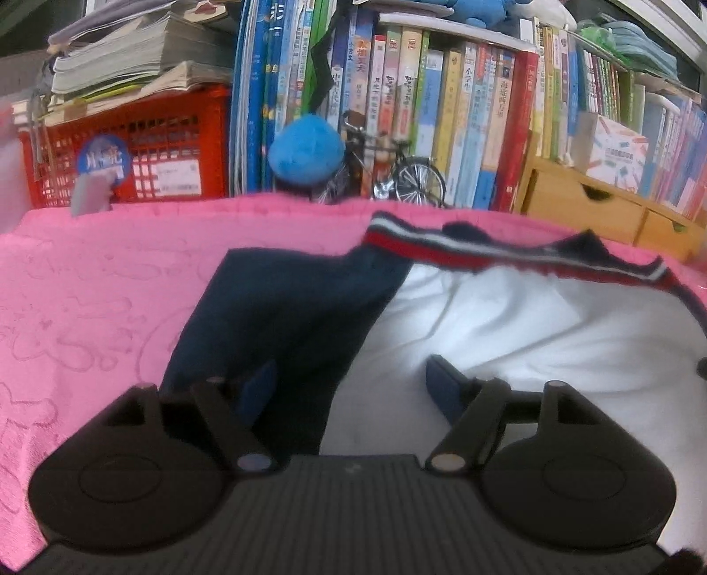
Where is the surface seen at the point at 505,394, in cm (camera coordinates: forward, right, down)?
(8.3, 4.3, 3.1)

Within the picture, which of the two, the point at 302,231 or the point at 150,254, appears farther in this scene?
the point at 302,231

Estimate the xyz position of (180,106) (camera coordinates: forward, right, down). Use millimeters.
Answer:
(282, -184, -192)

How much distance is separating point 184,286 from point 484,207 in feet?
1.21

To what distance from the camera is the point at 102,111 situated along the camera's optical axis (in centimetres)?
21.7

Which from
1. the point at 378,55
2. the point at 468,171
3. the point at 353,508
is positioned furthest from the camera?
the point at 468,171

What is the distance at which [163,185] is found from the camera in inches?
13.14

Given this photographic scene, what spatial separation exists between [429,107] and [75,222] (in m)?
0.46

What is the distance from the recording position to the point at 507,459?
0.06 m

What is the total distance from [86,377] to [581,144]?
58.1 cm

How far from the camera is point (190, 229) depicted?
0.934 feet

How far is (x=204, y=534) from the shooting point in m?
0.04

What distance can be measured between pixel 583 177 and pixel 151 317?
0.50 metres

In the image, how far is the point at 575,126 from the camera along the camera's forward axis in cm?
36.4

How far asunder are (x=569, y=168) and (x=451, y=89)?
198 millimetres

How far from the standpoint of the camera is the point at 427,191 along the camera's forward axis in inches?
14.96

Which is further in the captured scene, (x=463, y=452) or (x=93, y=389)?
(x=93, y=389)

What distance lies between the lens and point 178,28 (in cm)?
21.4

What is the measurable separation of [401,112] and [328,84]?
93mm

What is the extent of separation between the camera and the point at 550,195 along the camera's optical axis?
14.10 inches

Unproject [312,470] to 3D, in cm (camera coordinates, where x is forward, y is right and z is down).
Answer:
(5.8, -0.8, 3.6)

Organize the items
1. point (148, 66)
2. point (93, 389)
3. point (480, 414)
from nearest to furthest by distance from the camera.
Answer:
1. point (480, 414)
2. point (93, 389)
3. point (148, 66)

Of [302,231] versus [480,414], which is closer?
[480,414]
